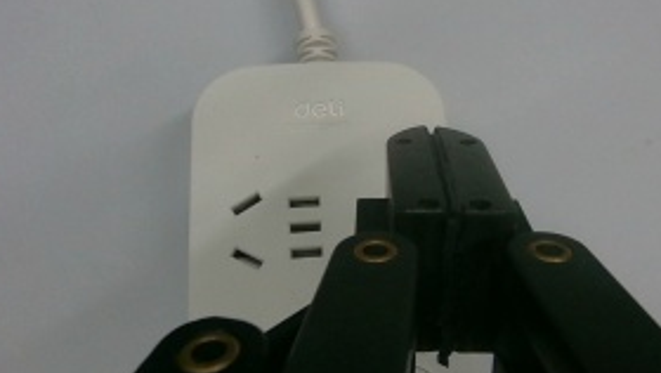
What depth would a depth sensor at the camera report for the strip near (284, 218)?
5.2 inches
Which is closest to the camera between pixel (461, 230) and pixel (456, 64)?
pixel (461, 230)
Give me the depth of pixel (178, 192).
6.6 inches
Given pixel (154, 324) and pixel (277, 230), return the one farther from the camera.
pixel (154, 324)
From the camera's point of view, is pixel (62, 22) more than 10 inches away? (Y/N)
N
